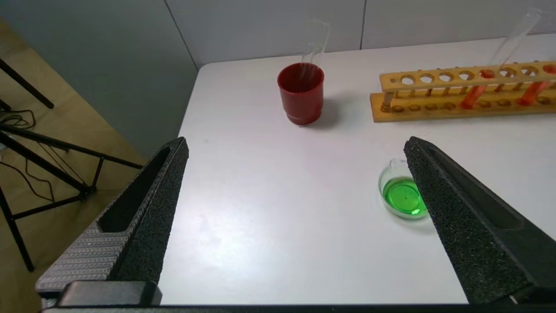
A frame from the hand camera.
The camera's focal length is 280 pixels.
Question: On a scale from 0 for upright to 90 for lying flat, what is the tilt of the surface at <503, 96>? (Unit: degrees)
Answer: About 84 deg

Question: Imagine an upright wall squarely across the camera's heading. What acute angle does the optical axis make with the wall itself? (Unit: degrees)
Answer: About 35 deg

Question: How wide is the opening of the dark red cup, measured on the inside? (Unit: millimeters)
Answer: About 75 millimetres

